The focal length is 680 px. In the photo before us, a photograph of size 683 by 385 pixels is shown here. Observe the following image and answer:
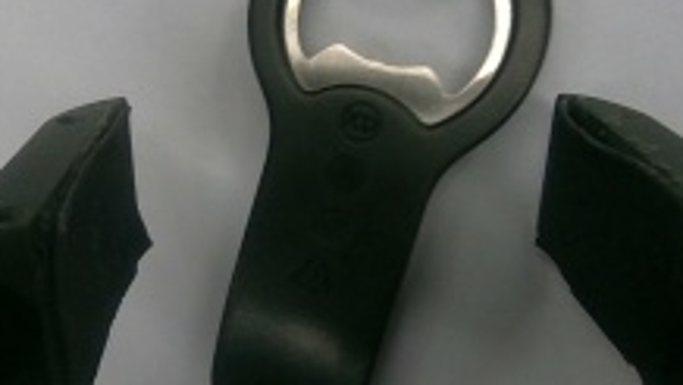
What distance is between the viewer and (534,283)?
0.358 feet

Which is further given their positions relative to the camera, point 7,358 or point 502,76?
point 502,76

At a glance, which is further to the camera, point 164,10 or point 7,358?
point 164,10

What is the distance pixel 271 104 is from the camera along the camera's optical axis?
0.347 feet

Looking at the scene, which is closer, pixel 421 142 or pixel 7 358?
pixel 7 358

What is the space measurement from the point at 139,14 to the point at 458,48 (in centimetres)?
5.6

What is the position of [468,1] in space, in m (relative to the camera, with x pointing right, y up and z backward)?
(0.019, 0.030, -0.106)

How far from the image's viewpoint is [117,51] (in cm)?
11.9

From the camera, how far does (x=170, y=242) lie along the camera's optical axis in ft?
0.397

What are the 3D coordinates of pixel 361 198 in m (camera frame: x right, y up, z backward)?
(0.003, -0.001, -0.102)

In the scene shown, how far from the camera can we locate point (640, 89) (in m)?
0.103

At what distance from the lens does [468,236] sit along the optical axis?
0.110m

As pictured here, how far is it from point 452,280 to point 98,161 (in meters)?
0.059

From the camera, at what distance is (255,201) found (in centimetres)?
10.7

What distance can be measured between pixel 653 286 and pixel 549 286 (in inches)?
1.30

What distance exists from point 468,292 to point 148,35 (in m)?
0.070

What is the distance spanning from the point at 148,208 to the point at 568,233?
2.78 inches

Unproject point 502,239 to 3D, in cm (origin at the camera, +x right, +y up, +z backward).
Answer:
(2.5, -0.7, -10.9)

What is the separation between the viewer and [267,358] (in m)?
0.107

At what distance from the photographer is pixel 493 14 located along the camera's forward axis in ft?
0.344

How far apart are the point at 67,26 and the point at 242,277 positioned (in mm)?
57
